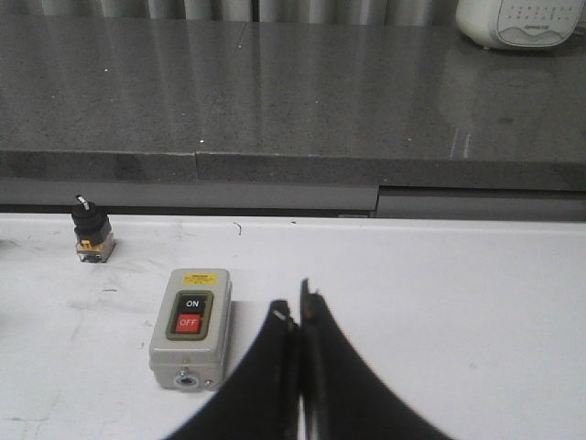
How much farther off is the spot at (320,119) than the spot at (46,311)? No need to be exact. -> 16 cm
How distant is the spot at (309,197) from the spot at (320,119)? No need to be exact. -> 11 cm
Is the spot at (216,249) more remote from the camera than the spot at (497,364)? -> Yep
